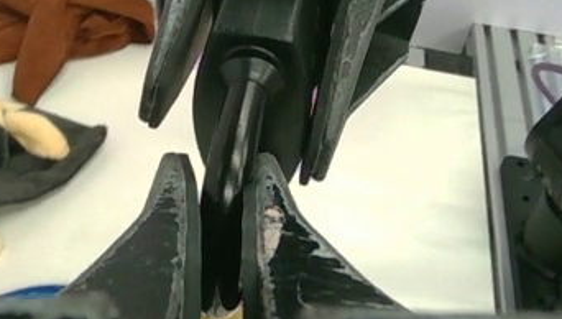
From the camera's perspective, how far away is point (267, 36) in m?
0.139

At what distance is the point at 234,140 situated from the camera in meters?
0.132

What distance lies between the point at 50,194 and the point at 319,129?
17.95 inches

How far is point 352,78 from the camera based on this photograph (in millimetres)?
152

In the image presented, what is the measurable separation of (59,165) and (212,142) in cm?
46.3

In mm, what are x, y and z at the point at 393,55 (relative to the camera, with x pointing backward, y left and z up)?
(-202, -32, 30)

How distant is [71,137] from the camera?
0.593 meters

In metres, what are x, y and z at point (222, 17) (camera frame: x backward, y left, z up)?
(-0.142, 0.012, 0.029)

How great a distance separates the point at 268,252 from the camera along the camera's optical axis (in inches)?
3.69

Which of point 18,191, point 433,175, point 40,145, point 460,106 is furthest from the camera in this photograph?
point 460,106

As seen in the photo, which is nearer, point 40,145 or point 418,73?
point 40,145

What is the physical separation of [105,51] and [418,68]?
328 millimetres

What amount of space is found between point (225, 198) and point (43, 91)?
21.92 inches

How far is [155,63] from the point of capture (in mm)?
152

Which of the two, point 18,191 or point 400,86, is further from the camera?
point 400,86

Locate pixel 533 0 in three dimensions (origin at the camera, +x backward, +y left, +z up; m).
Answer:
(-0.770, -0.272, 0.173)

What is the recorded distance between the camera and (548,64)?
0.756 meters

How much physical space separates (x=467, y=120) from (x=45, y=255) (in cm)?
40.3

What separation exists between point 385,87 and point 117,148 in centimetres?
27.1

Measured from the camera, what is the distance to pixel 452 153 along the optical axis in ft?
2.155

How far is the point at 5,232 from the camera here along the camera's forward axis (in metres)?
0.532

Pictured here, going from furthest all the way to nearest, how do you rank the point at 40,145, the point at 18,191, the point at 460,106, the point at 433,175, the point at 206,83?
the point at 460,106, the point at 433,175, the point at 40,145, the point at 18,191, the point at 206,83

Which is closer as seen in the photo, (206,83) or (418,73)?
(206,83)
